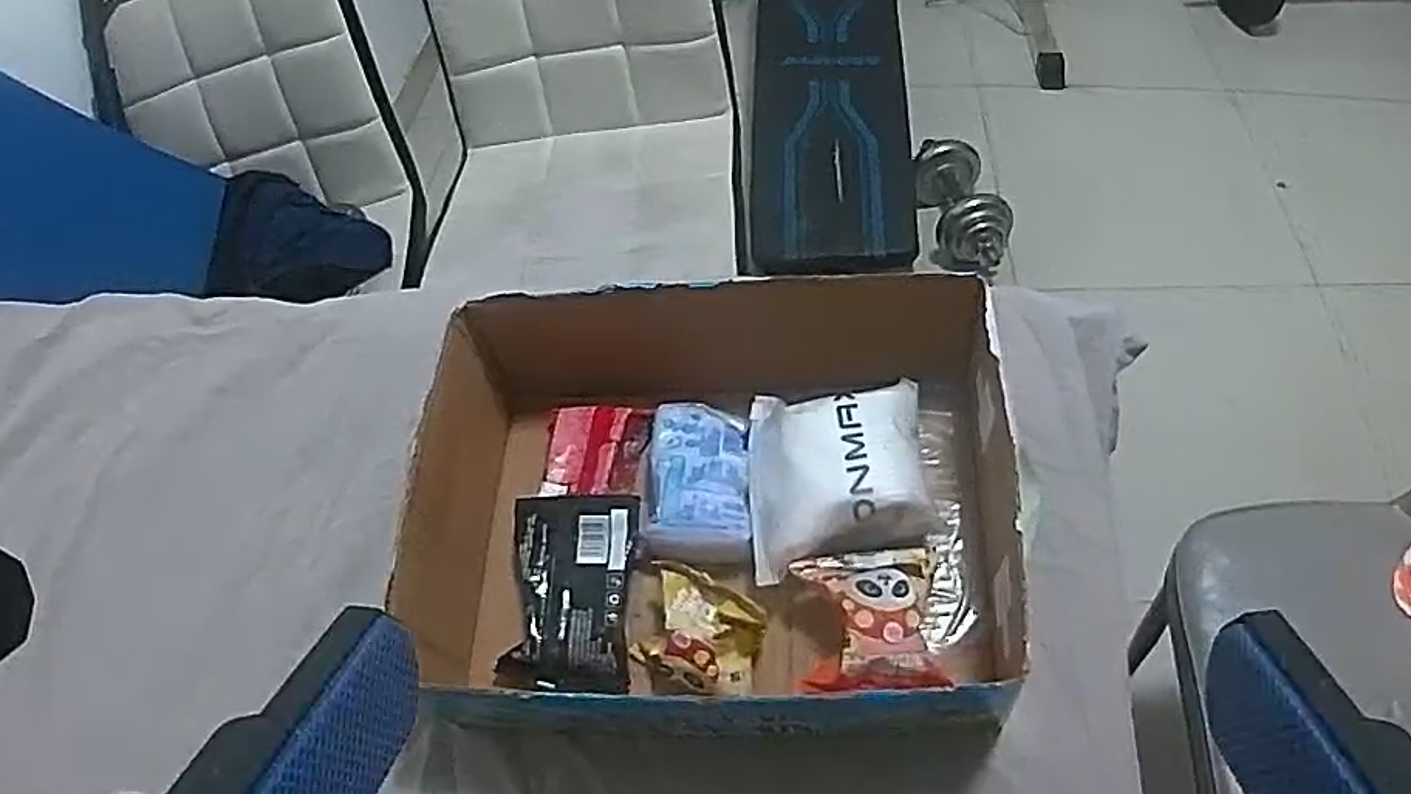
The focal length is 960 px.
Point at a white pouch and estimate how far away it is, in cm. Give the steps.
Position in the image: (840, 471)
Edge pixels: (749, 494), (924, 472)
Size in the image = √((924 - 749)² + (494 - 472)²) = 176 px
Actual size ≈ 10.5 cm
Depth = focal length · actual size / size in the image = 960 · 10.5 / 176 = 57.3 cm
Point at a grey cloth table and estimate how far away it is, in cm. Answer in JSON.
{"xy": [167, 440], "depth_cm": 65.0}
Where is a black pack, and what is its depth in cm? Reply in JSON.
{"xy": [577, 579], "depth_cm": 54.2}
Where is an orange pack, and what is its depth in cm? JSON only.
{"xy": [879, 610], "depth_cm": 50.2}
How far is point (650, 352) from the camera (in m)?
0.617
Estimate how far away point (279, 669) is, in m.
0.536
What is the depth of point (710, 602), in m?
0.521
